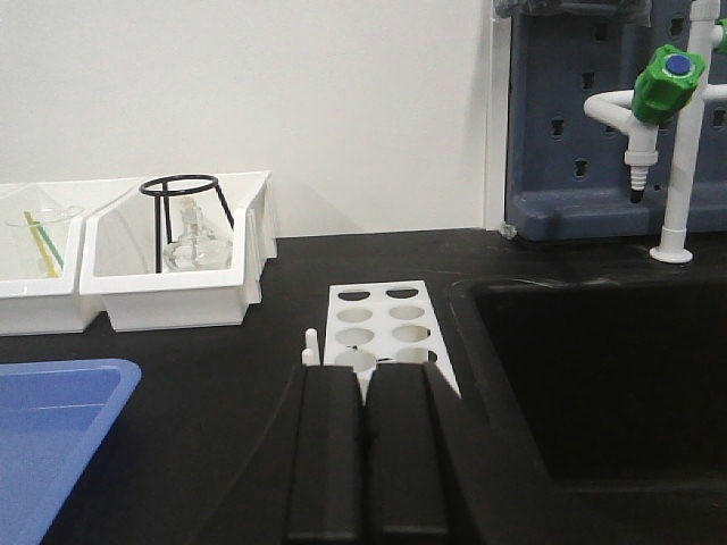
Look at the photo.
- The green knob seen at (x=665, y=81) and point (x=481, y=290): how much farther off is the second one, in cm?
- Point (x=481, y=290) is 21.4 centimetres farther back.
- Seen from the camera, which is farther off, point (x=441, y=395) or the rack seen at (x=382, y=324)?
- The rack seen at (x=382, y=324) is the more distant one.
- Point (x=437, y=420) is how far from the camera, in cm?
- Somewhere near 9.4 centimetres.
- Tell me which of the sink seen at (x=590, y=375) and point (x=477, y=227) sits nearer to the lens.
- Looks like the sink seen at (x=590, y=375).
